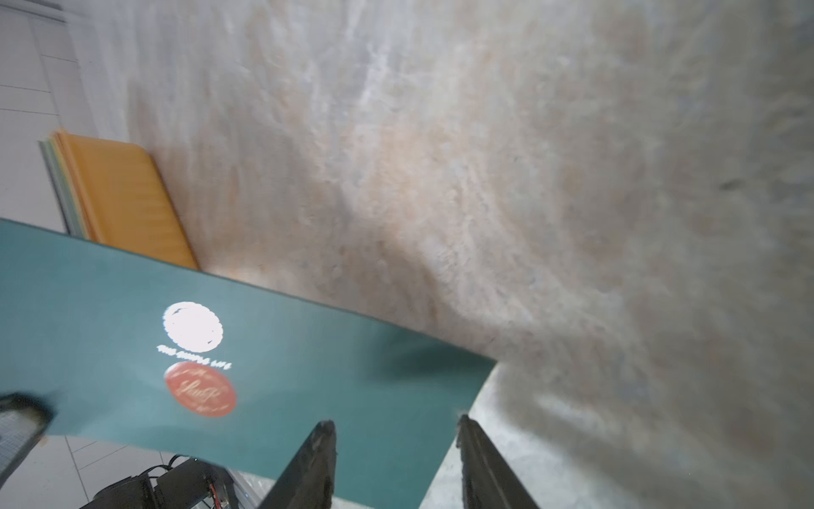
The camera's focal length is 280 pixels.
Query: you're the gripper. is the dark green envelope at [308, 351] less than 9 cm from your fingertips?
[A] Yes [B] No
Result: [A]
